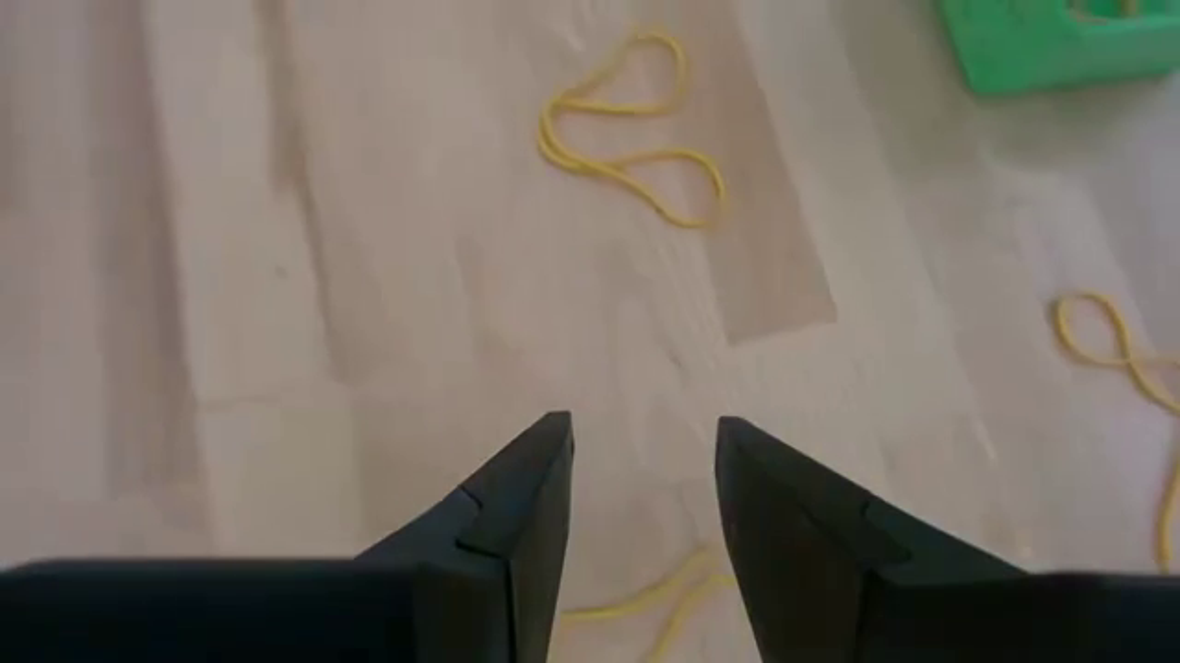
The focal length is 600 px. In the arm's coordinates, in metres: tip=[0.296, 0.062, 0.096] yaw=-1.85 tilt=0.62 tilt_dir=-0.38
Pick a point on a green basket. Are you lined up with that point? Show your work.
Green basket: pixel (1029, 46)
Going straight down, the gripper lands at: (600, 462)
Offset right in the image ~ 0.167 m
Offset up in the image ~ 0.161 m
Image right, in the arm's axes = (cos(yaw), sin(yaw)) = (cos(-1.85), sin(-1.85)) = (-0.276, -0.961)
Image up, in the arm's axes = (-sin(yaw), cos(yaw)) = (0.961, -0.276)
Move = offset right * image right + offset up * image up = 0.167 * (-0.276, -0.961) + 0.161 * (0.961, -0.276) = (0.109, -0.205) m
New position = tip + move = (0.296, 0.062) + (0.109, -0.205) = (0.405, -0.143) m
Length of the move = sqrt(0.109**2 + (-0.205)**2) = 0.232 m
Lined up (within 0.02 m)? 0.232 >= 0.02, so no
